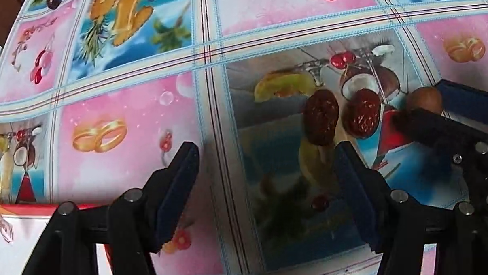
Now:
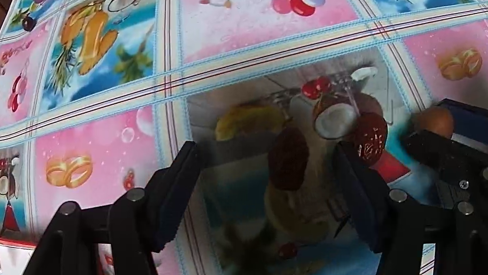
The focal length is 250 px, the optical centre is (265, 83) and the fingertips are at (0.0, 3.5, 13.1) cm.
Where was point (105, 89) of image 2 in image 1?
[142, 58]
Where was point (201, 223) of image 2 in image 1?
[238, 179]
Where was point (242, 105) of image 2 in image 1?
[277, 72]
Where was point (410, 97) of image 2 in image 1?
[423, 72]
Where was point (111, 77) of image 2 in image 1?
[148, 47]
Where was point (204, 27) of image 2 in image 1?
[240, 5]
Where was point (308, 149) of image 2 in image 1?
[337, 111]
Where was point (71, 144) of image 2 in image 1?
[103, 109]
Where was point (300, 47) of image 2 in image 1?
[328, 26]
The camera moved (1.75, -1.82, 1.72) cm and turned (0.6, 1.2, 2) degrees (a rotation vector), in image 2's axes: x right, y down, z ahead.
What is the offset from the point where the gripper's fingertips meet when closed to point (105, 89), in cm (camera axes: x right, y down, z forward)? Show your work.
In image 1: (142, 58)
Lens distortion: too large to triangulate
Depth by eye ≈ 15.2 cm
Right of the camera ≈ -11.4 cm
Down from the camera ≈ 0.4 cm
Offset = (right, down, depth) - fingertips = (-11.4, 0.4, 15.2) - (0.0, 3.5, 13.1) = (-11.4, -3.1, 2.1) cm
Would closing now pinch that exact spot? no
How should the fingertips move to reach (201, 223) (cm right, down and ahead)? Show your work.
In image 1: (238, 179)
Lens distortion: too large to triangulate
Depth by eye ≈ 11.1 cm
Right of the camera ≈ -3.3 cm
Down from the camera ≈ 7.2 cm
Offset = (right, down, depth) - fingertips = (-3.3, 7.2, 11.1) - (0.0, 3.5, 13.1) = (-3.3, 3.7, -2.0) cm
Would closing now pinch that exact spot? no
